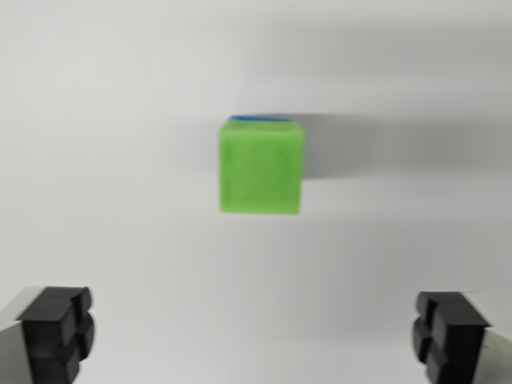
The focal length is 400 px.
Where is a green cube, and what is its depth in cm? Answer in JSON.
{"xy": [262, 151], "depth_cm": 25.2}
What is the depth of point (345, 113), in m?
0.35
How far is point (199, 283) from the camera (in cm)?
39.5
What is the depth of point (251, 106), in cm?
34.7
